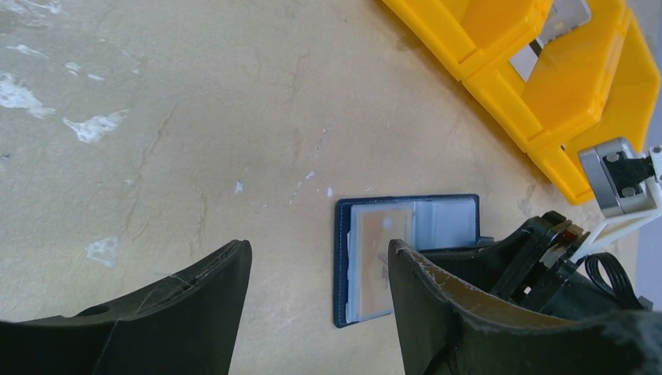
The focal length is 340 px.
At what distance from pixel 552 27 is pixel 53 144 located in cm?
46.9

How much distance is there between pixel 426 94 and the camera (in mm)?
314

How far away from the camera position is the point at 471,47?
27.7cm

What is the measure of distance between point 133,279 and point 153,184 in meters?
0.057

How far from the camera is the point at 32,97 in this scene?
0.579 feet

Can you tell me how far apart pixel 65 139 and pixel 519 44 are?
32.0 centimetres

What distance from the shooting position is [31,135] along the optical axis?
177mm

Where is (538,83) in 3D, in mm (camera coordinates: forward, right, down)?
(372, 231, -116)

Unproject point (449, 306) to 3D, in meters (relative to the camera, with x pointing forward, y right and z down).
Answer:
(0.076, 0.027, 0.027)

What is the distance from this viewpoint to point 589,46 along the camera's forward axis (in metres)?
0.345

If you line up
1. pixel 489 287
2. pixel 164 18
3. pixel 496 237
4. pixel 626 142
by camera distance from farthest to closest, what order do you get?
pixel 496 237, pixel 489 287, pixel 164 18, pixel 626 142

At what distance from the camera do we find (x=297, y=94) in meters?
0.250

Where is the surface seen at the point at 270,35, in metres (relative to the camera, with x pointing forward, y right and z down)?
(0.239, -0.043, -0.107)

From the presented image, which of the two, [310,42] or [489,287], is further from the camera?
[310,42]

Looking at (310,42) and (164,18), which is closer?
(164,18)

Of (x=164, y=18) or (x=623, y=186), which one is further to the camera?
(x=164, y=18)

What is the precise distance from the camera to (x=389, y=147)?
294mm

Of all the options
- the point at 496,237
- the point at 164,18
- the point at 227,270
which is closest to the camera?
the point at 227,270

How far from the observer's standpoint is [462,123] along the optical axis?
34.0cm

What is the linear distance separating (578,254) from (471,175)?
6.55 inches

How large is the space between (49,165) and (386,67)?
0.243 metres

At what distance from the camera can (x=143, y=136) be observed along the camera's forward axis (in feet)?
0.662

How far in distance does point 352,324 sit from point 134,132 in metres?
0.213
